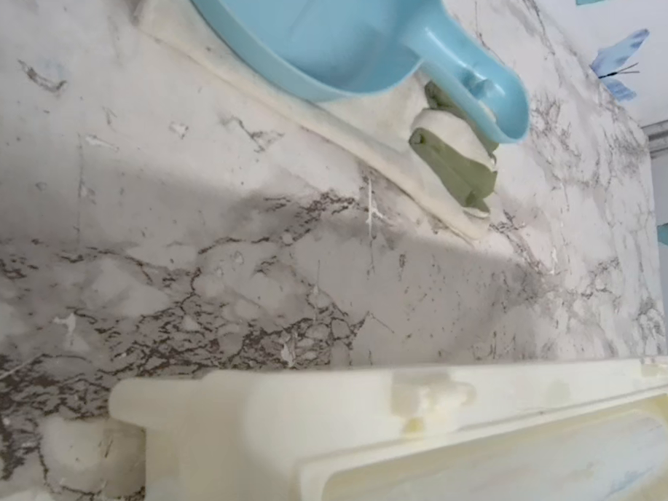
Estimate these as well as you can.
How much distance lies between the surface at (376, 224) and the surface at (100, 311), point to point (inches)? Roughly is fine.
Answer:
6 in
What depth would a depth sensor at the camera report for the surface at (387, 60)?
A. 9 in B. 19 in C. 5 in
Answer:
A. 9 in
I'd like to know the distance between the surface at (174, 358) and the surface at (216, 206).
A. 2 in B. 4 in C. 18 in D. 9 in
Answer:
A. 2 in
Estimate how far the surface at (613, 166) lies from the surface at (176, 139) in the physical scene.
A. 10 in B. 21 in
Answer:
B. 21 in
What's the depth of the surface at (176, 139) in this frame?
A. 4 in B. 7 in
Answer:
B. 7 in
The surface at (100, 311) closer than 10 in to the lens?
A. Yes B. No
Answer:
A. Yes
